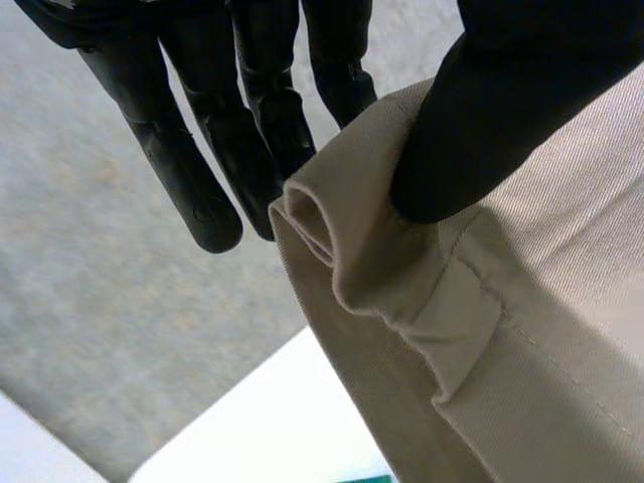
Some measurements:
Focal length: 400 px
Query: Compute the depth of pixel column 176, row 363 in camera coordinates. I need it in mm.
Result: 670
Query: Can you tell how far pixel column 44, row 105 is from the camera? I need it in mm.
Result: 559
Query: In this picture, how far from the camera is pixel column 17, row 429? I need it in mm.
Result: 610
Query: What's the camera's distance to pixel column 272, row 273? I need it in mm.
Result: 703
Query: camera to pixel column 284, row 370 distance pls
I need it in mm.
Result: 660
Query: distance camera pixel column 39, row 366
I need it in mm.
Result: 606
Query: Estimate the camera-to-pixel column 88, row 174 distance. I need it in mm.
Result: 589
